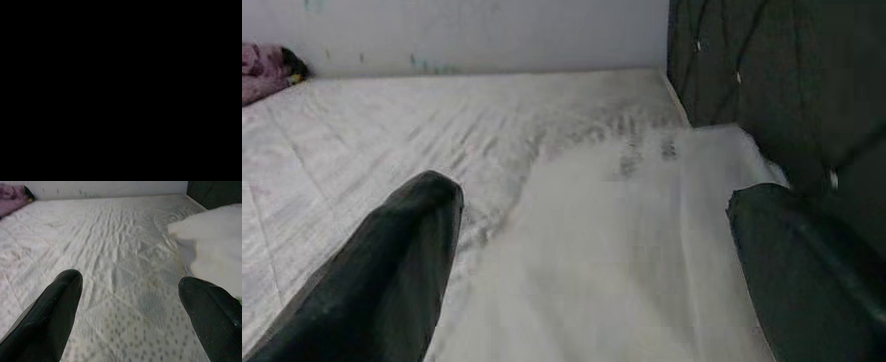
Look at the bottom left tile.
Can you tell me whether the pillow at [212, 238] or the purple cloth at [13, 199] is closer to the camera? the pillow
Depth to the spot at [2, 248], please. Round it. 0.65 metres
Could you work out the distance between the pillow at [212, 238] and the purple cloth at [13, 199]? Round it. 1.43 metres
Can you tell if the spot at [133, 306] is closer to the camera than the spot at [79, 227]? yes
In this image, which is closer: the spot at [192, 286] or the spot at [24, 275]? the spot at [192, 286]
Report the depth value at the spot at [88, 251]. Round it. 0.59 metres
